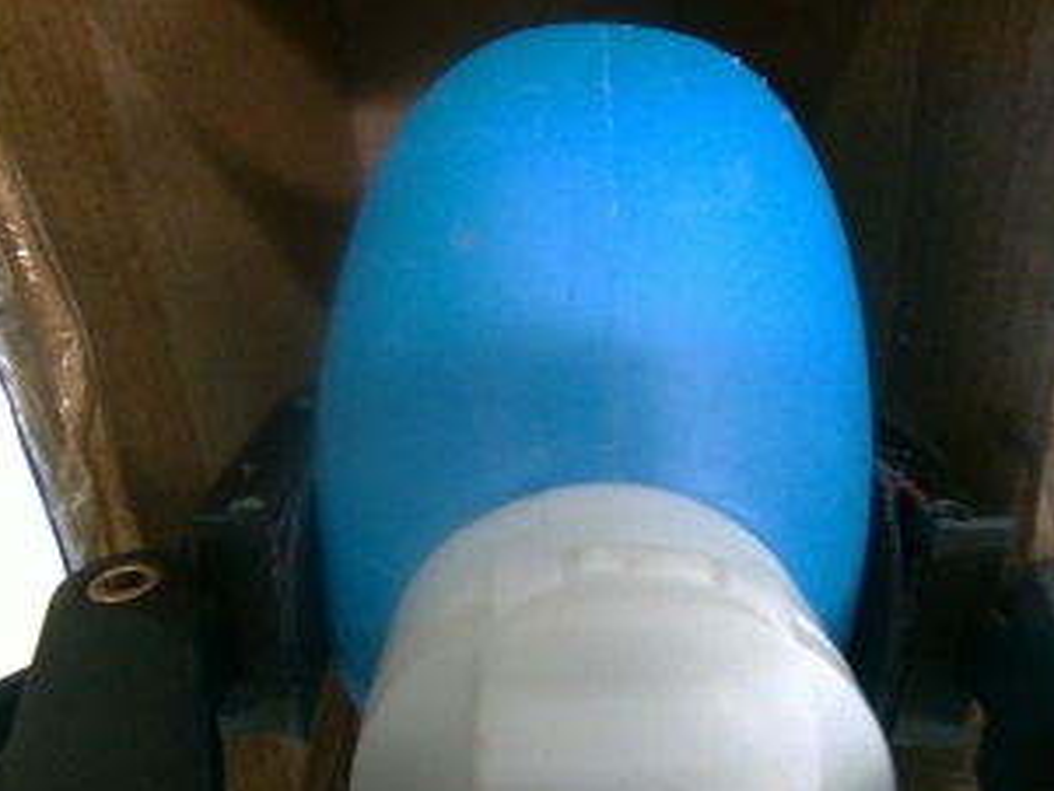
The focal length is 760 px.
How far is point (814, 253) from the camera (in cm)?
7.3
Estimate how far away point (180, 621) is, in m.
0.063
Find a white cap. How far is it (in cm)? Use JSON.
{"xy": [614, 670], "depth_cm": 5.2}
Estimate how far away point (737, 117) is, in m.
0.073
